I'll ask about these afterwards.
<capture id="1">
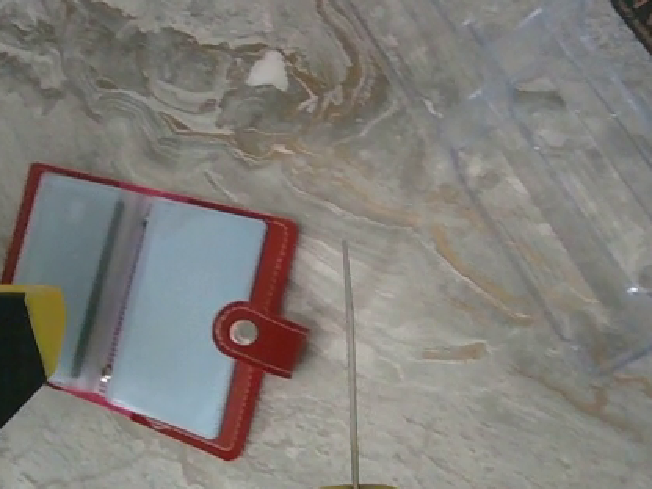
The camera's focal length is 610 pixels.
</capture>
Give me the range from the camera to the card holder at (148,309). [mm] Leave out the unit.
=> 286
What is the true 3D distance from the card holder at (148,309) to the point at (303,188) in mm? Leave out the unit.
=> 93
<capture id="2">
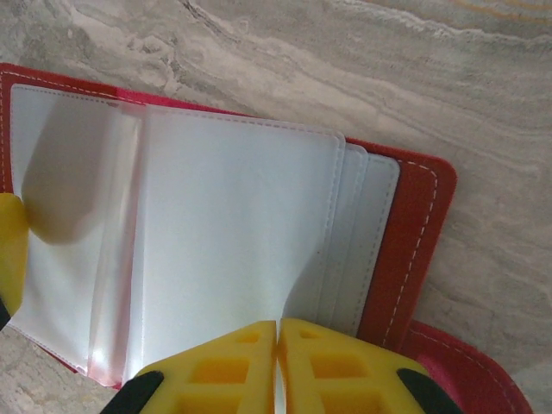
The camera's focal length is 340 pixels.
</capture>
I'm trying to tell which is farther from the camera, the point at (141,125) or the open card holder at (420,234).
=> point at (141,125)
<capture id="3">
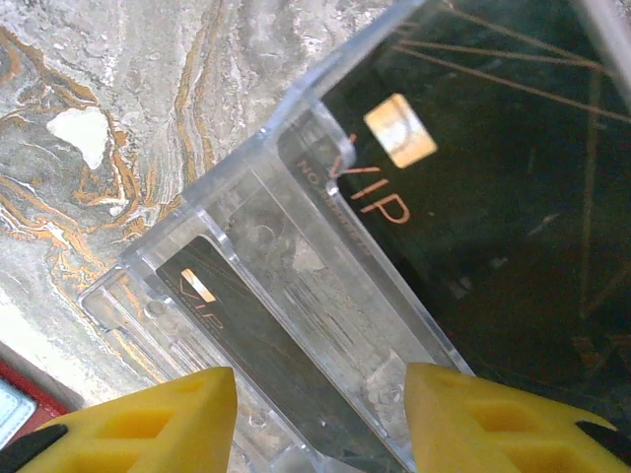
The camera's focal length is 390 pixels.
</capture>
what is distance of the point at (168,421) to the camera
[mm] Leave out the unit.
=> 71
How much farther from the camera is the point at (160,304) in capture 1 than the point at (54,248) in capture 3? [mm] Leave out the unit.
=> 145
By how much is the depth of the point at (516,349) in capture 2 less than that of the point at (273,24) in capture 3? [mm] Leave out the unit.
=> 66
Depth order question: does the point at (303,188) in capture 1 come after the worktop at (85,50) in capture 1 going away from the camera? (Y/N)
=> N
